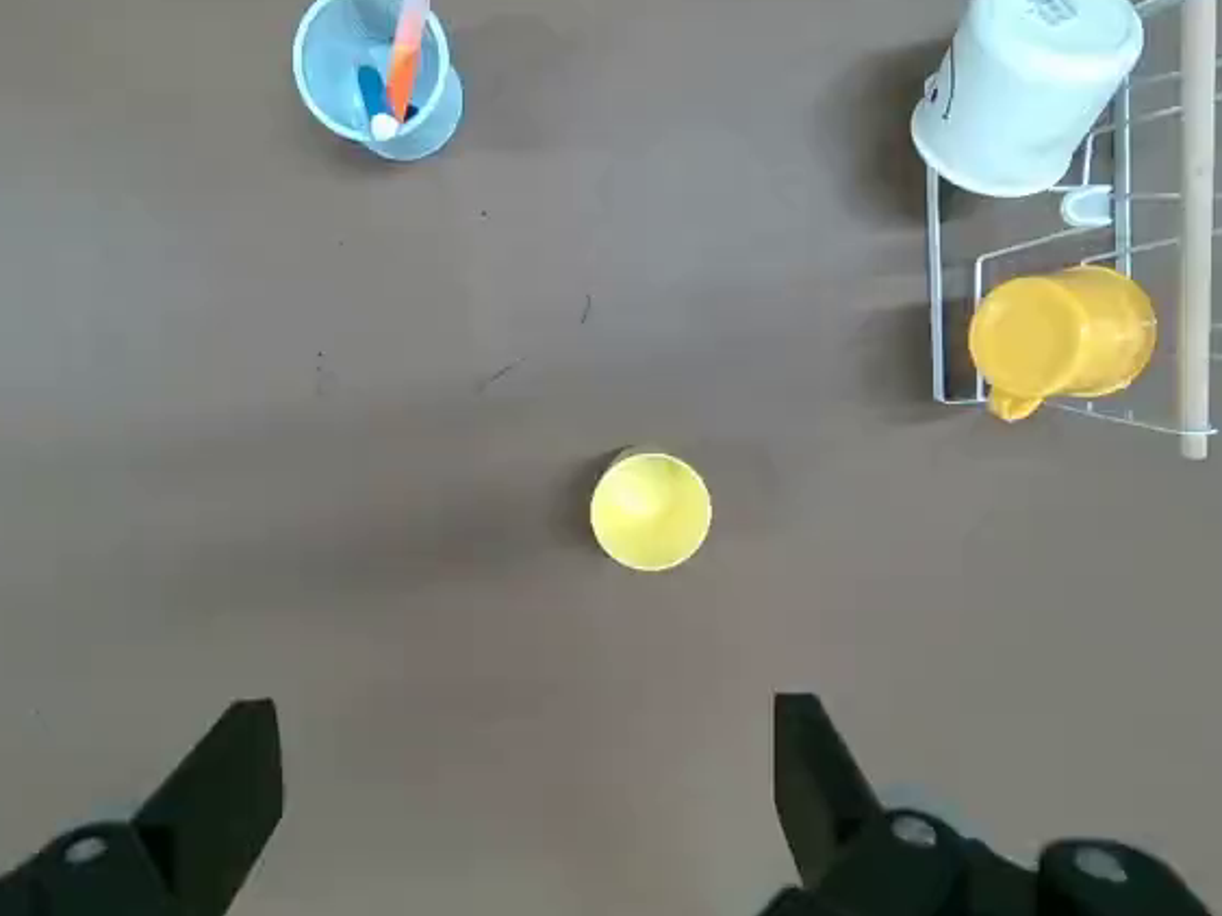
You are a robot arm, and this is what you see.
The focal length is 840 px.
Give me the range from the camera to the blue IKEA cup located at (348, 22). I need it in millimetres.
~506 mm
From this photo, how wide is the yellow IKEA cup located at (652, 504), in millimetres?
~77 mm
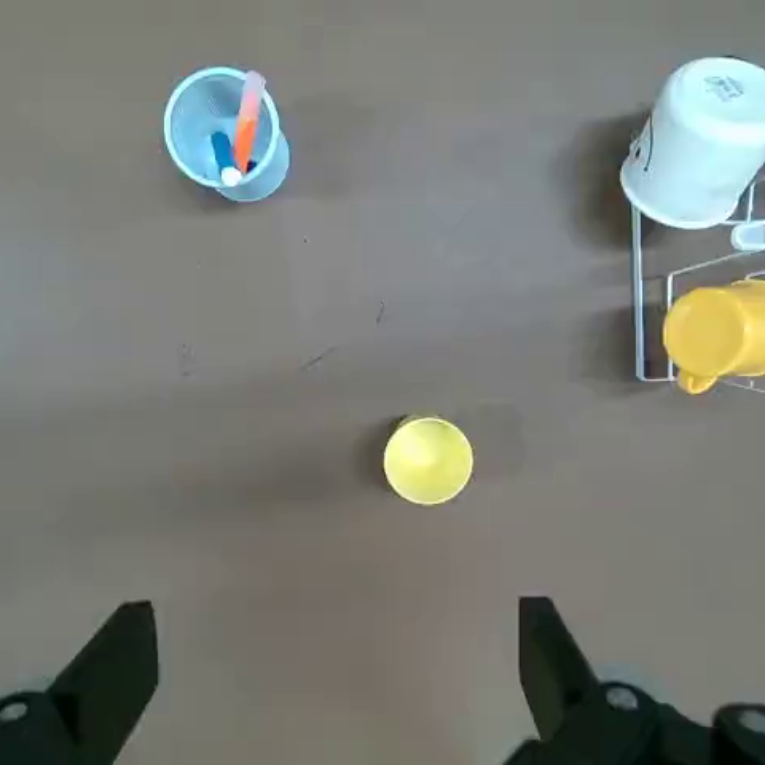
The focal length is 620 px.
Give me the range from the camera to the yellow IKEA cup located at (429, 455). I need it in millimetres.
~540 mm
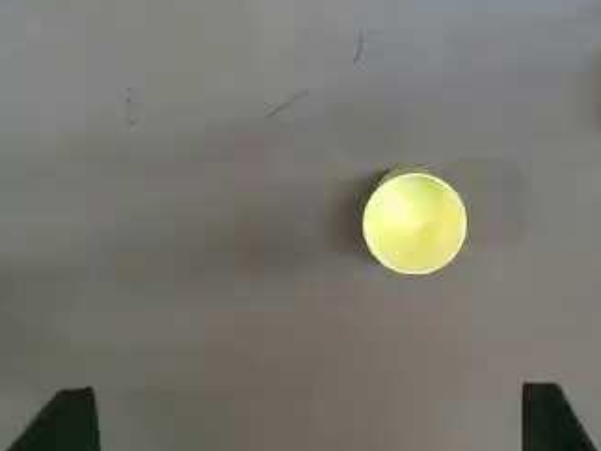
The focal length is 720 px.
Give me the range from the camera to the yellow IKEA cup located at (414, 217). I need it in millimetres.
~540 mm
